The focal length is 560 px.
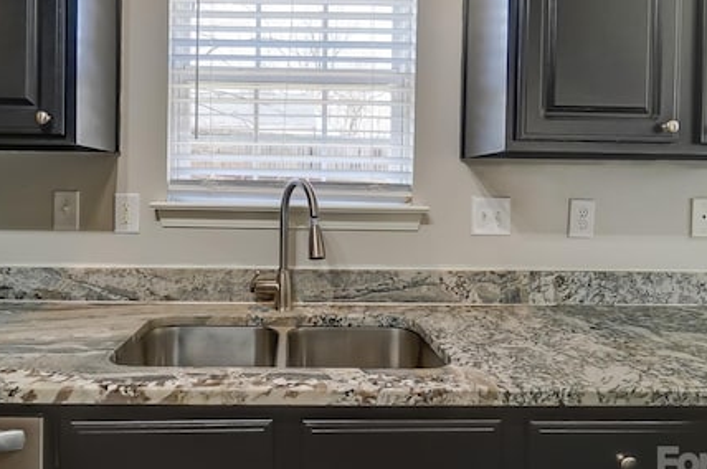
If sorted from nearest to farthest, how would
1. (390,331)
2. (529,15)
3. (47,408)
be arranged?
(47,408) < (529,15) < (390,331)

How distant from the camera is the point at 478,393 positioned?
3.49 feet

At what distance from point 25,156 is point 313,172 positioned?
2.87 ft

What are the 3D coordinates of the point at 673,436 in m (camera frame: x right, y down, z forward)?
(0.59, 0.37, 1.14)

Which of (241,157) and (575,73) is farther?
(241,157)

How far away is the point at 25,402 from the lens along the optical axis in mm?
975

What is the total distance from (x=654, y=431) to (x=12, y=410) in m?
1.19

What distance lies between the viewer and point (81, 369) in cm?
106

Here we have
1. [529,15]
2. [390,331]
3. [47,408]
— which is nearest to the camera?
[47,408]

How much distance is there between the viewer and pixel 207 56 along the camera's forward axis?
5.41ft

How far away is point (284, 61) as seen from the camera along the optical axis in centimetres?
168

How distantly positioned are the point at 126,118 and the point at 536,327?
1.30m

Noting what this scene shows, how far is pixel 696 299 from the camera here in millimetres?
1848

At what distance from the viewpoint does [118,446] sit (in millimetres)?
1020

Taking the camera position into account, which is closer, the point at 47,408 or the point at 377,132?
the point at 47,408

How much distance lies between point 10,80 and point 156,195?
0.53 meters

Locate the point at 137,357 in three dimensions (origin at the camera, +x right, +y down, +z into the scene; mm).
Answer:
(-551, 312, 1401)

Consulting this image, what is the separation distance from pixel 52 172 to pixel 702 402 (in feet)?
5.56

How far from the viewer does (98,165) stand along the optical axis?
5.32 feet

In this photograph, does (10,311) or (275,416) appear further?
(10,311)

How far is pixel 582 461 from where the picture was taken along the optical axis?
1134 millimetres

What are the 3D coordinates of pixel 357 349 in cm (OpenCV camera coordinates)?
(1, 32, 163)

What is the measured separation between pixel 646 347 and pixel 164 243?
1.29 metres
